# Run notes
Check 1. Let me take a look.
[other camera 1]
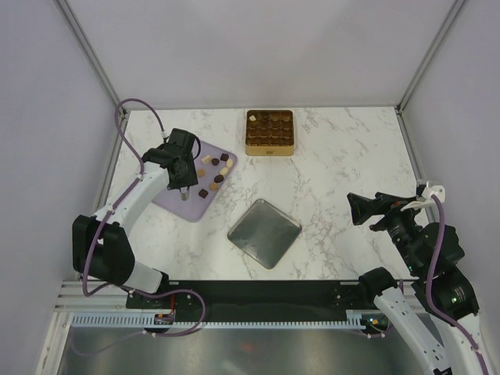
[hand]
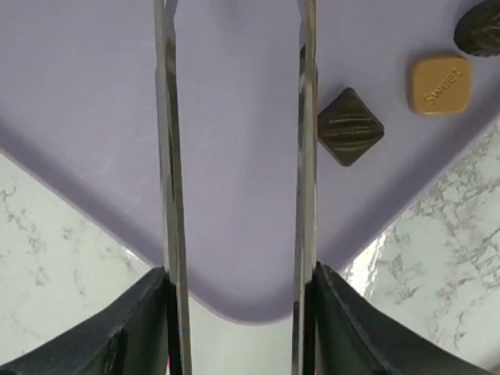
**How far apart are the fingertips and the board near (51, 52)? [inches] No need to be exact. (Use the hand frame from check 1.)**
About 6 inches.

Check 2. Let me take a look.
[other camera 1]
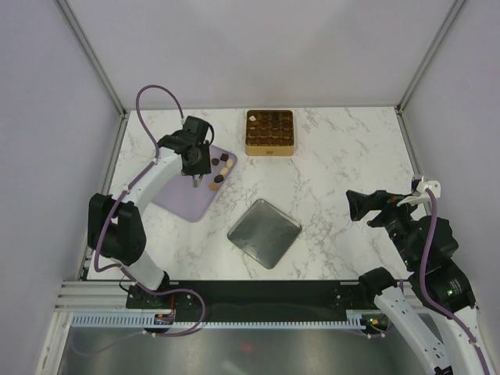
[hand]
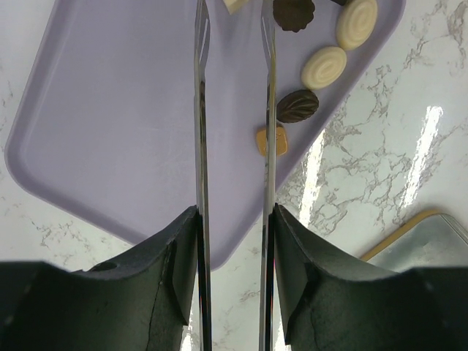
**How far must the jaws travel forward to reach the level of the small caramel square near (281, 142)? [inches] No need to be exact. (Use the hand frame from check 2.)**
About 4 inches.

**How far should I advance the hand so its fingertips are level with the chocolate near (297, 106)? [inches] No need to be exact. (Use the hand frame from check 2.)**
About 4 inches.

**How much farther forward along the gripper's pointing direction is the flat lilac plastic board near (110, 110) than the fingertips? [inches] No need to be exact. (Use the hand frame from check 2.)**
About 5 inches.

